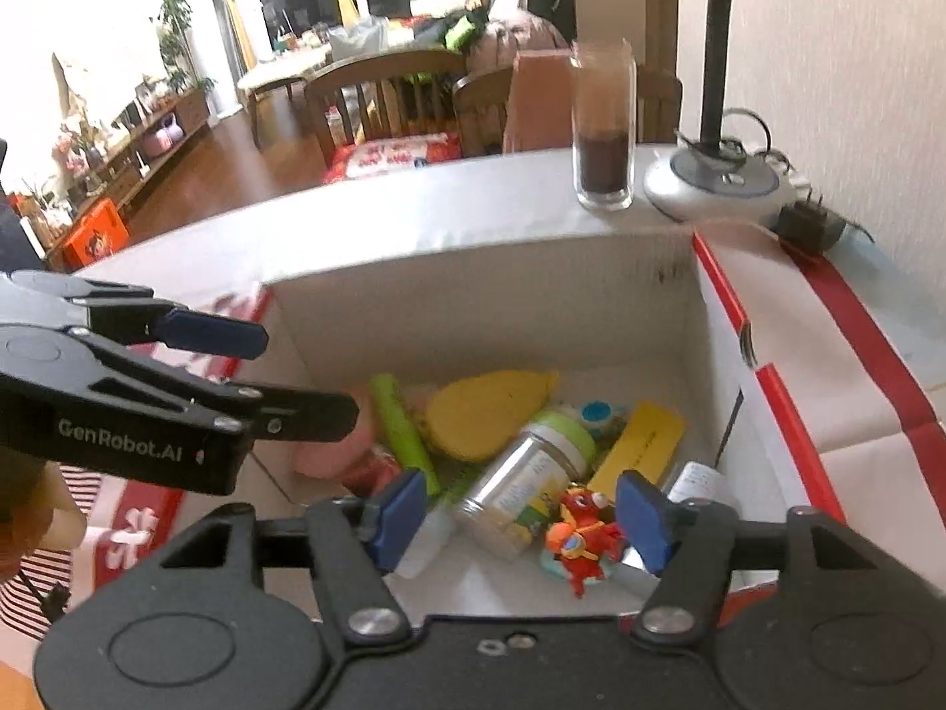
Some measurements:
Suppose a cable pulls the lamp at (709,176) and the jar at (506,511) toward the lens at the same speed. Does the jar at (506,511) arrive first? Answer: yes
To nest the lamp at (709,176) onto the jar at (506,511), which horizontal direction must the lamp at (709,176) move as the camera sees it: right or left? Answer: left
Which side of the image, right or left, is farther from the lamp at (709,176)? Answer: left
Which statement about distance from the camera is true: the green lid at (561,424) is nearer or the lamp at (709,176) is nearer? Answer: the green lid is nearer
